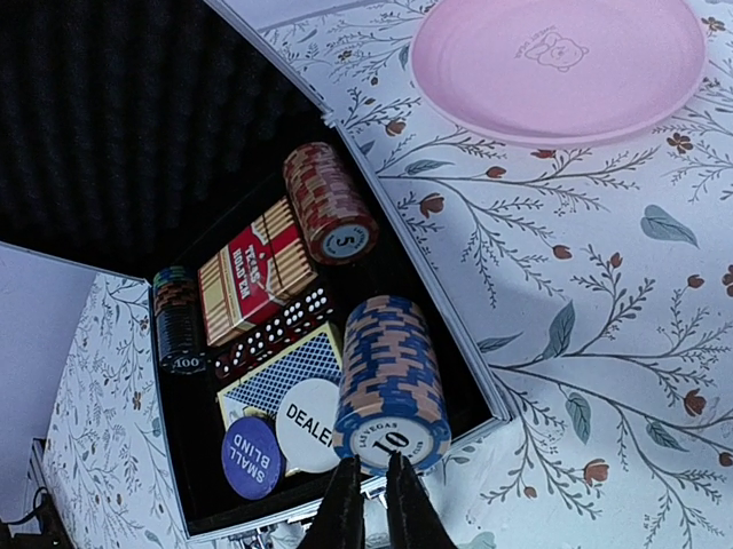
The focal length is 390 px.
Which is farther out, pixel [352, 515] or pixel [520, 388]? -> pixel [520, 388]
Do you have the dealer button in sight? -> Yes.
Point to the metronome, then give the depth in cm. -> Not visible.
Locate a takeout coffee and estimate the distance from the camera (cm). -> No takeout coffee visible.
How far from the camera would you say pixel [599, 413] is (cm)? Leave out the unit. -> 14.2
